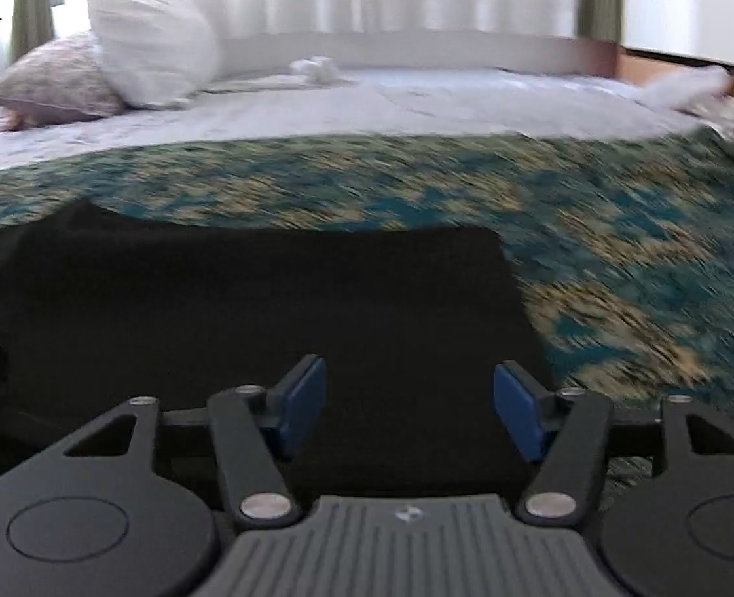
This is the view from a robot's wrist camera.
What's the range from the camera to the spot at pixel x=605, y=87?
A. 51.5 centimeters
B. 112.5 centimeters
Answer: B.
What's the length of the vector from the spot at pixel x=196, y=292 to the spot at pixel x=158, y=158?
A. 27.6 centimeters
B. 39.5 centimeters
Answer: B.
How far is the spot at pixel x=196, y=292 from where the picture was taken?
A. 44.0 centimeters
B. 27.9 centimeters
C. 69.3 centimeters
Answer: B.
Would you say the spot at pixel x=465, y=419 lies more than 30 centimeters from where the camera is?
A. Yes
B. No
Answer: B.
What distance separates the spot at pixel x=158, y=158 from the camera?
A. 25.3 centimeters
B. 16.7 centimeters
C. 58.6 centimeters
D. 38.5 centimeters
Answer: C.
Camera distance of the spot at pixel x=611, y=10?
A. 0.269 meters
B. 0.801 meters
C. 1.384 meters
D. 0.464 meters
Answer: C.
